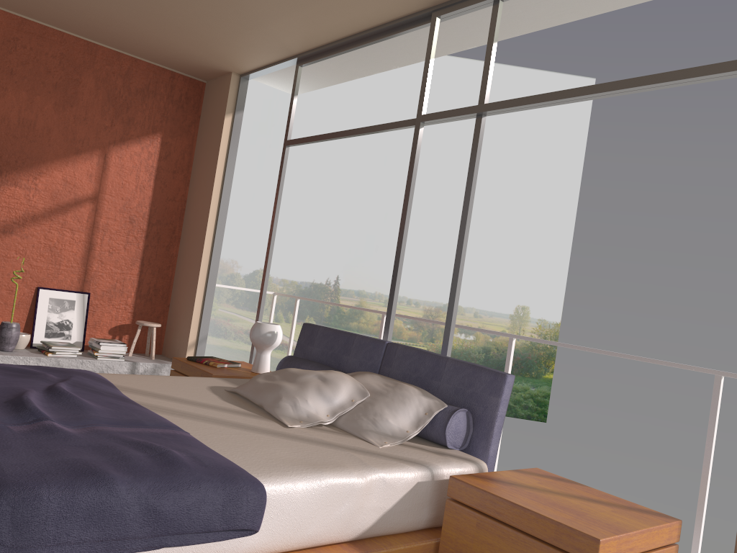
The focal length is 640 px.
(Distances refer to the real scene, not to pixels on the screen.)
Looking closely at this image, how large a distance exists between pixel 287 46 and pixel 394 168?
18.1 meters

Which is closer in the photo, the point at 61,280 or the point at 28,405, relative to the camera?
the point at 28,405

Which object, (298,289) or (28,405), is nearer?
(28,405)

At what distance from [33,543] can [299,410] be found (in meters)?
1.46

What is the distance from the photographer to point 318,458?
2.37 metres

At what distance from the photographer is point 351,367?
369 cm

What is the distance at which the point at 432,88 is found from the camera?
23361 millimetres

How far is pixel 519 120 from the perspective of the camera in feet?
76.6

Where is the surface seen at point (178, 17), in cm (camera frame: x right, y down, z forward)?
(-151, -206, 509)

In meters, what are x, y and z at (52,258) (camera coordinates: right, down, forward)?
(-2.91, -0.16, 5.88)

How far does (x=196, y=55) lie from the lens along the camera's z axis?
5913 millimetres

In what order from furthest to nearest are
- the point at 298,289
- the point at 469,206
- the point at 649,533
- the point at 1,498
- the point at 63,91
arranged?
the point at 298,289 → the point at 63,91 → the point at 469,206 → the point at 649,533 → the point at 1,498

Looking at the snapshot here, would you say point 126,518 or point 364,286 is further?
point 364,286

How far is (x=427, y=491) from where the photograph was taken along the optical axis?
248cm

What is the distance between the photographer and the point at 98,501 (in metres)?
1.66

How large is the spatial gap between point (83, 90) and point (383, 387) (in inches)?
179

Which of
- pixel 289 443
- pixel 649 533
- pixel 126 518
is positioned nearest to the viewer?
pixel 126 518

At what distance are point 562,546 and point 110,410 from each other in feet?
5.67

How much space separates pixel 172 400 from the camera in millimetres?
2983

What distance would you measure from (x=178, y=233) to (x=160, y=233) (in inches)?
7.2

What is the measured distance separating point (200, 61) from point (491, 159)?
18.4 m

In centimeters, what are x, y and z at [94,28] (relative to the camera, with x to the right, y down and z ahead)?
(-242, -219, 563)

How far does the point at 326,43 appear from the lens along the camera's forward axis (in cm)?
516
